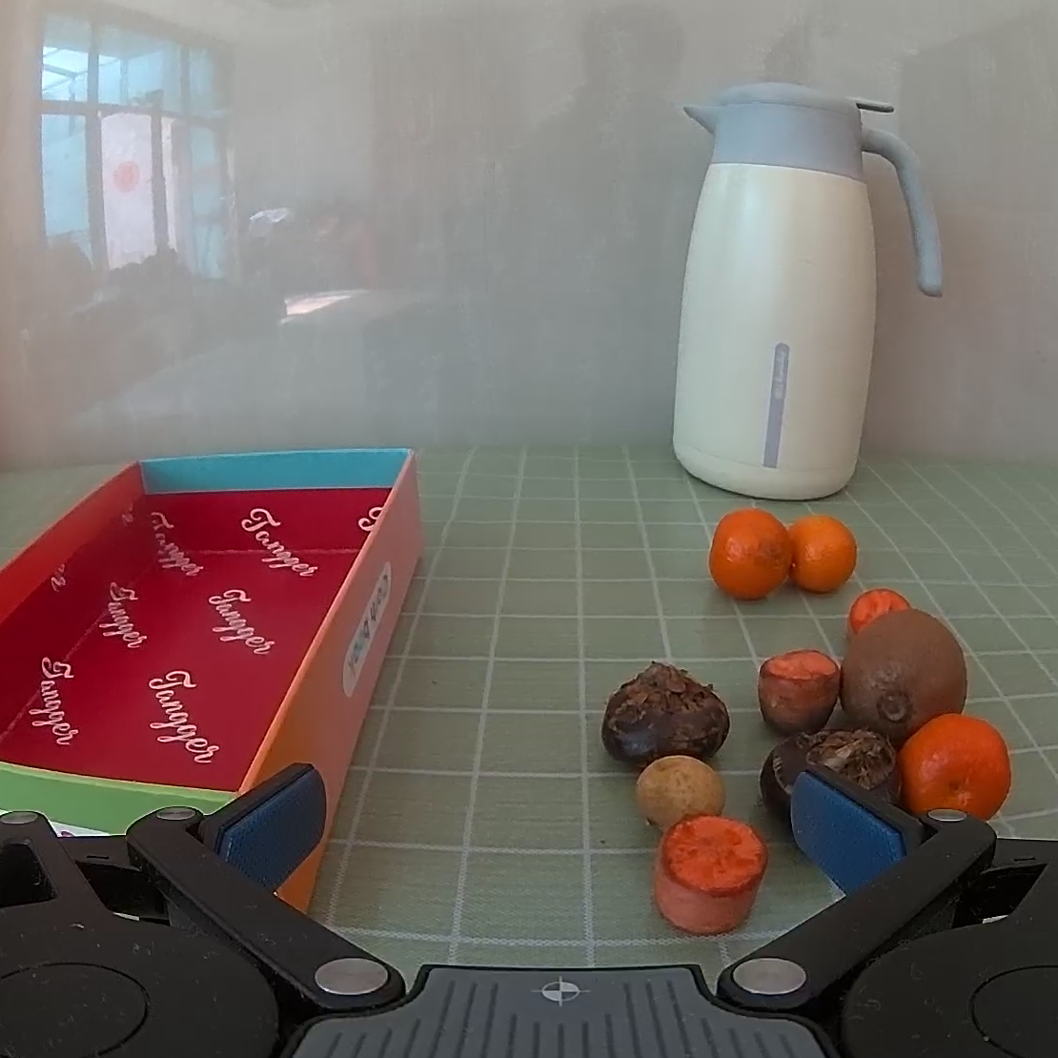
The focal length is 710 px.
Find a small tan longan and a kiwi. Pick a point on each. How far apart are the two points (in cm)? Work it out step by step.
Small tan longan: pixel (679, 792), depth ≈ 19.7 cm
Kiwi: pixel (905, 673), depth ≈ 22.2 cm
Offset across the image ≈ 8.9 cm
Depth offset = 22.2 - 19.7 = 2.5 cm
Straight-line distance = √(offset across the image² + depth offset²) = √(8.9² + 2.5²) = 9.2 cm
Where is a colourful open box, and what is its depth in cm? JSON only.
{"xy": [86, 781], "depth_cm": 14.3}
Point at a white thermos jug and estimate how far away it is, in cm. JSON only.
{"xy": [782, 314], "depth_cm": 37.4}
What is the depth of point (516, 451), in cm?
50.0
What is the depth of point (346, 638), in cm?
22.7
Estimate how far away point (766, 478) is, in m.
0.421
